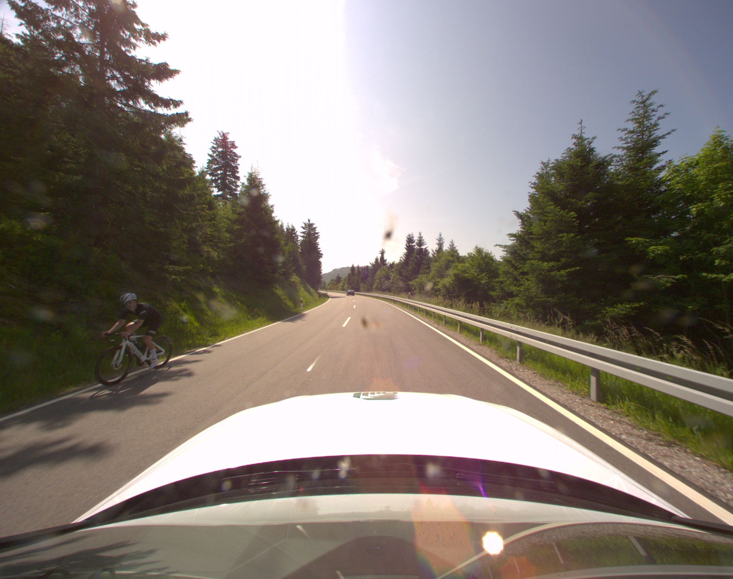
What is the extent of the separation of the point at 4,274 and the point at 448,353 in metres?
11.6

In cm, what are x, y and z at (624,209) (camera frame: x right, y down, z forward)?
(1063, -326, 1151)

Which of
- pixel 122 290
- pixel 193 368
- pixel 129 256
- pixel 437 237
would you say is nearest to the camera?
pixel 193 368

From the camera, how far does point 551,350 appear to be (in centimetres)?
463

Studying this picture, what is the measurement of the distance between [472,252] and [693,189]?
21.0 metres

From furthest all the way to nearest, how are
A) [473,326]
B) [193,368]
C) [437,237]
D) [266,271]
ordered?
[437,237] → [266,271] → [473,326] → [193,368]

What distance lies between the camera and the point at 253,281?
72.7ft

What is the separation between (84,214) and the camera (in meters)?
9.99

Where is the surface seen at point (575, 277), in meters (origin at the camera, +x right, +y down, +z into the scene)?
(8.50, -0.44, 11.45)

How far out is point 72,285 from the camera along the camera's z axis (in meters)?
8.31

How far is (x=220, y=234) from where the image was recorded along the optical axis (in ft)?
64.7

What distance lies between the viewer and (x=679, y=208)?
9704mm

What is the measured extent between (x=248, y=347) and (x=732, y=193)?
16689 millimetres

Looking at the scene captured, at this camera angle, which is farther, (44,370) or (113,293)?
(113,293)

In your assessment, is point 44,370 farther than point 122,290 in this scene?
No

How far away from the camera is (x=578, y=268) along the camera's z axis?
10423 mm

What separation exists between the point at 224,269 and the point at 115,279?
9.15 meters

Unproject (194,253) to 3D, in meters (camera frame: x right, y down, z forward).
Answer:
(-11.79, -2.28, 18.32)

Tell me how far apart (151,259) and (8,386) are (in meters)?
8.34

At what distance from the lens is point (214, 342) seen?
8.94 meters

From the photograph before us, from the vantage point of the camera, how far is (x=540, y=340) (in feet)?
16.5

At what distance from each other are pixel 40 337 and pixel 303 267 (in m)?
44.1

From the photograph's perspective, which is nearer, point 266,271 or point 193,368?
point 193,368
